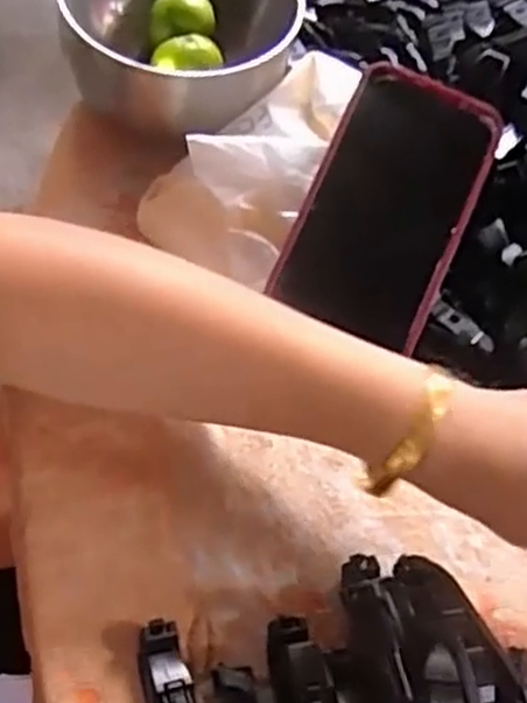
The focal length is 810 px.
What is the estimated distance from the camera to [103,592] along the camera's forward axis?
1.087 ft

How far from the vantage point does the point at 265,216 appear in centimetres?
41.7

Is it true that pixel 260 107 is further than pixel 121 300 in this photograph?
Yes

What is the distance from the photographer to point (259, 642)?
0.334 metres

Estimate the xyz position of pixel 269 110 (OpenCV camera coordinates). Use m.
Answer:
(0.002, -0.123, 0.428)

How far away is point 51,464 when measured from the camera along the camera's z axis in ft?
1.164

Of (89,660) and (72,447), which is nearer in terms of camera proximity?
(89,660)

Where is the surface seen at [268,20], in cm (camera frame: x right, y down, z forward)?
(0.1, -17.9, 45.6)

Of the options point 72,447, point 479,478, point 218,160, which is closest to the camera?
point 479,478

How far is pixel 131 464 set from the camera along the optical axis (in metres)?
0.365

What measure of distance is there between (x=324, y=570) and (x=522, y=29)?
307 millimetres

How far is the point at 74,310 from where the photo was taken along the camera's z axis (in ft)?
1.035

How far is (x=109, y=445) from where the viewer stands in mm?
367

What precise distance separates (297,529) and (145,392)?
9.4cm

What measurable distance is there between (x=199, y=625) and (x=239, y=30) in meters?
0.323

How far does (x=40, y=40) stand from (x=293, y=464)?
1449mm

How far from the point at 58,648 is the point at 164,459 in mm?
96

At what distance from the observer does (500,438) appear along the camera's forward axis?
31.0cm

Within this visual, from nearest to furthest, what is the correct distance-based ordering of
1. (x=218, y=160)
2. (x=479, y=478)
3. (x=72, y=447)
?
1. (x=479, y=478)
2. (x=72, y=447)
3. (x=218, y=160)

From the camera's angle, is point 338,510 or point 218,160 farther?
point 218,160

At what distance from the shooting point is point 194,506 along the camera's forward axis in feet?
1.187

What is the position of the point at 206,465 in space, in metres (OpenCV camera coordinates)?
(-0.027, 0.053, 0.371)

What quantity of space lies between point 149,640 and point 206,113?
10.07 inches
